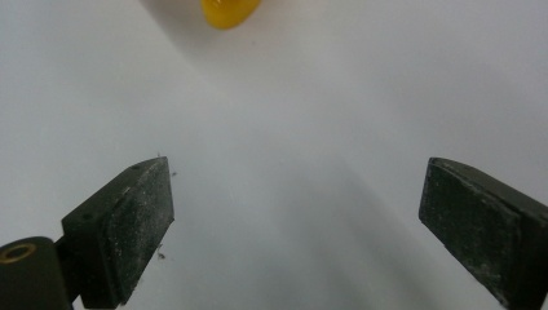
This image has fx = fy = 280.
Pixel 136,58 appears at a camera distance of 16.8 cm.
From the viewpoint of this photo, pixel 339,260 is 12.8 cm away.
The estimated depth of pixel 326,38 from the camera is 15.6 cm.
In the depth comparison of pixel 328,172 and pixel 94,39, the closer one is pixel 328,172.
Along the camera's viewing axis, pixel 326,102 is 14.7 cm out.
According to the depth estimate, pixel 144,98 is 16.1 cm from the camera.
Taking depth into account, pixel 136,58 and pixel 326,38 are 11.3 cm apart.
